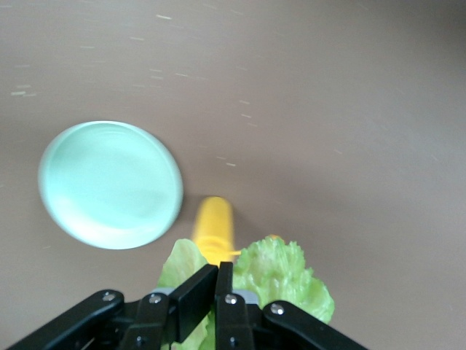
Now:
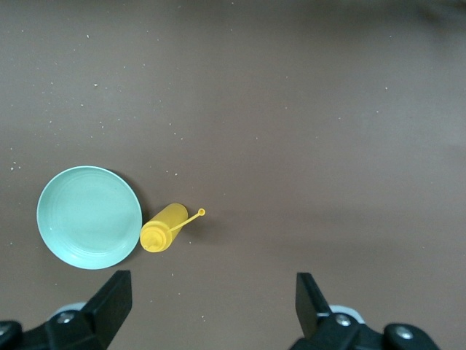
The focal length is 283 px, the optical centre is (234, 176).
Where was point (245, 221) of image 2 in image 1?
[291, 237]
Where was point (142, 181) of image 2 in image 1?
[188, 159]
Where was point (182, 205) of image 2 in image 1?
[230, 204]
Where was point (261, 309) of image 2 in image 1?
hidden
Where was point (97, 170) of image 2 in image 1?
[138, 133]
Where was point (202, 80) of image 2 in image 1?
[302, 60]
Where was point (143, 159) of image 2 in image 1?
[198, 134]
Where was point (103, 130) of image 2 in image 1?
[157, 82]
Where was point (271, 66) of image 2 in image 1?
[390, 72]
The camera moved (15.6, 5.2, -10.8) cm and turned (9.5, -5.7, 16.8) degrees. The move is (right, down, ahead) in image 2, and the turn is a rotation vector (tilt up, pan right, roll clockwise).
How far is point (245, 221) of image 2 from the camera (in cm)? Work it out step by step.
Match in image 1: (291, 237)
Lens distortion: small
Without the rotation = (291, 237) rotated by (-9.5, 5.7, -16.8) degrees = (348, 265)
Disparity in x = 348 − 245 = 103 px
Pixels from centre = 348 − 234 = 114 px
Depth = (focal length × move right − pixels from centre × move ahead) ÷ disparity = (283 × 15.6 − 114 × (-10.8)) ÷ 103 = (4414.8 − (-1231.2)) ÷ 103 = 5646 ÷ 103 = 54.8 cm
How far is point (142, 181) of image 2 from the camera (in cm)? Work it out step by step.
Match in image 1: (188, 159)
Lens distortion: small
Without the rotation = (188, 159) rotated by (-9.5, 5.7, -16.8) degrees = (220, 215)
Disparity in x = 220 − 142 = 78 px
Pixels from centre = 220 − 234 = -14 px
Depth = (focal length × move right − pixels from centre × move ahead) ÷ disparity = (283 × 15.6 − (-14) × (-10.8)) ÷ 78 = (4414.8 − 151.2) ÷ 78 = 4263.6 ÷ 78 = 54.7 cm
